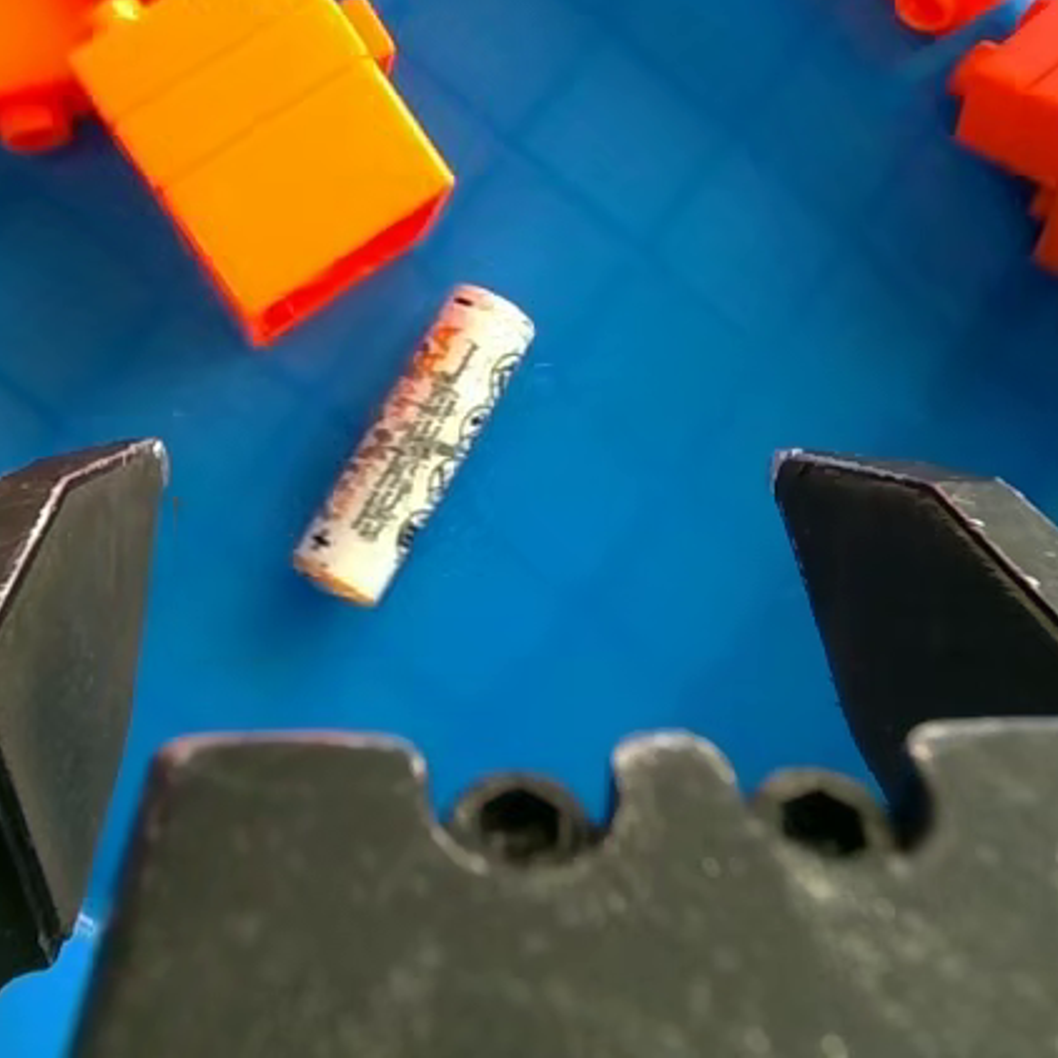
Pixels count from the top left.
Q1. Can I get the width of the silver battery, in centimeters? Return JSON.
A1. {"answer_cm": 1.4}

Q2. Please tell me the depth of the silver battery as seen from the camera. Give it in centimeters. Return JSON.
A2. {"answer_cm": 14.0}

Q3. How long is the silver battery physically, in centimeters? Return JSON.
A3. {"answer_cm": 4.9}

